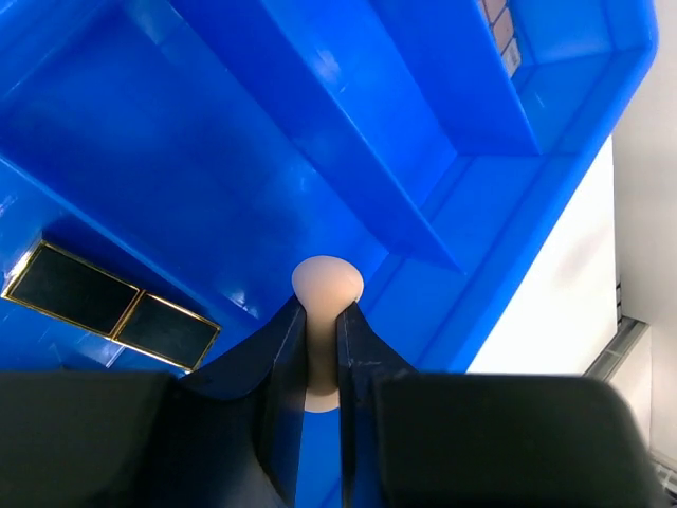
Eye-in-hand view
<question>How far is the peach egg-shaped sponge near (x=326, y=284) from me, looking through this camera? Roughly is fine. Answer in a sentence.</question>
<answer>Judging by eye, the peach egg-shaped sponge near (x=326, y=284) is 131 mm from the camera.</answer>
<question>Need to know the nearer one: the spot at pixel (x=583, y=312) or the spot at pixel (x=218, y=88). Answer in a sentence.</question>
<answer>Out of the spot at pixel (x=583, y=312) and the spot at pixel (x=218, y=88), closest to the camera is the spot at pixel (x=218, y=88).</answer>
<question>What's the 3D distance the peach egg-shaped sponge near (x=326, y=284) to the spot at pixel (x=583, y=312)? Roughly is fine. Answer in a sentence.</question>
<answer>distance from the peach egg-shaped sponge near (x=326, y=284) to the spot at pixel (x=583, y=312) is roughly 409 mm</answer>
<question>Is it the spot at pixel (x=151, y=491) or the spot at pixel (x=348, y=356) that's closer to the camera? Answer in a sentence.</question>
<answer>The nearer to the camera, of the spot at pixel (x=151, y=491) and the spot at pixel (x=348, y=356), is the spot at pixel (x=151, y=491).</answer>
<question>How far off is the spot at pixel (x=83, y=377) from whoever took this picture? Roughly is fine. Answer in a sentence.</question>
<answer>The spot at pixel (x=83, y=377) appears at a camera distance of 34 mm.</answer>
<question>Is the spot at pixel (x=241, y=210) more in the foreground than the spot at pixel (x=364, y=362)? Answer yes or no.</question>
<answer>No</answer>
<question>Give me the direct distance from the spot at pixel (x=218, y=88) to the spot at pixel (x=83, y=377). Roughly is fine. Answer in a sentence.</question>
<answer>The spot at pixel (x=83, y=377) lies at a distance from the spot at pixel (x=218, y=88) of about 167 mm.</answer>
